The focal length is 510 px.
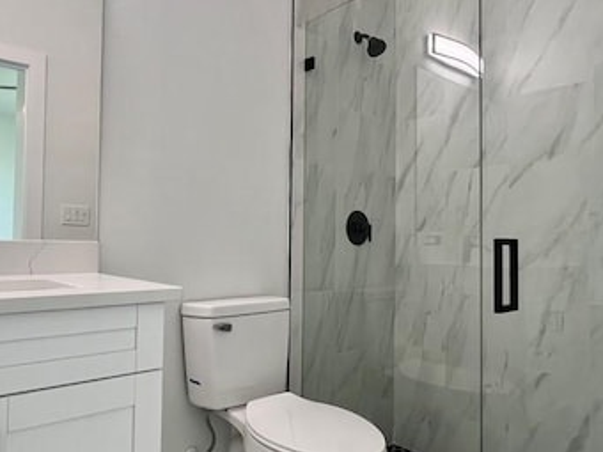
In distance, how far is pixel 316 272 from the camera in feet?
7.25

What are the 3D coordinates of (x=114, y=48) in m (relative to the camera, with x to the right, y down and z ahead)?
(-0.61, -0.58, 1.59)

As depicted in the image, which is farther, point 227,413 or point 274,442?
point 227,413

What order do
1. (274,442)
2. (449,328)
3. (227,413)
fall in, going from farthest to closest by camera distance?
(449,328) > (227,413) > (274,442)

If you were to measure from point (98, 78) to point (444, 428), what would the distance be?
6.32 feet

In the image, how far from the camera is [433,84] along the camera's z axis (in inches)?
89.2

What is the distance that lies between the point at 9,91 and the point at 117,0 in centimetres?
48

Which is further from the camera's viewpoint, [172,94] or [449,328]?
[449,328]

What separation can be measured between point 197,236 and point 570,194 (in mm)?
1397

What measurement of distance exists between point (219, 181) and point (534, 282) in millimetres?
1280

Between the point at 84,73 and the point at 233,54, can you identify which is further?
the point at 233,54

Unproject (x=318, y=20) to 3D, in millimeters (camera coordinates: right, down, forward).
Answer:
(63, -907, 2246)

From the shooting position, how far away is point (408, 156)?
7.85 feet

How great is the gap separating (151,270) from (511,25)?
1.70 m

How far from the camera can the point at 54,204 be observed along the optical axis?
1439mm

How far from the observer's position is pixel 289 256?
2153mm

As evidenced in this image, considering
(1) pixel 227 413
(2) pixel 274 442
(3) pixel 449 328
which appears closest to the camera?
(2) pixel 274 442

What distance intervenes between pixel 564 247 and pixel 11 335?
1889 mm

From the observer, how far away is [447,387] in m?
2.20

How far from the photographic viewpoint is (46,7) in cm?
144

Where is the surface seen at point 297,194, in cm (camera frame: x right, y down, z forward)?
(-3, -14, 218)

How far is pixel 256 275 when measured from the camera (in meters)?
2.02

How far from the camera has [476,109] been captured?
214 cm
